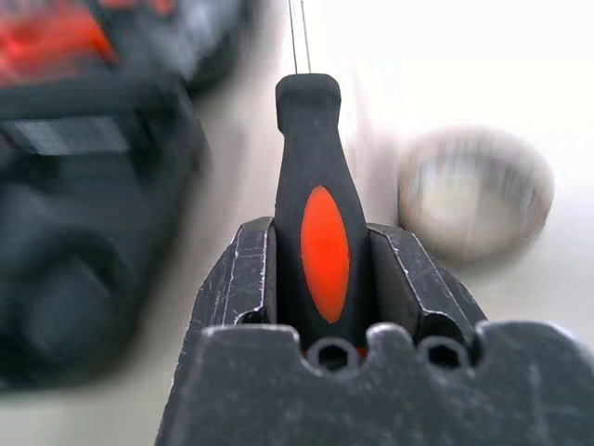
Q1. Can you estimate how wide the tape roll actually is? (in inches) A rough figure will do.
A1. 2 inches

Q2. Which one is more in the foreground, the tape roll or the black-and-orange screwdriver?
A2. the black-and-orange screwdriver

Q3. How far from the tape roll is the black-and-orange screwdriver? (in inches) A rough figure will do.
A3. 3 inches

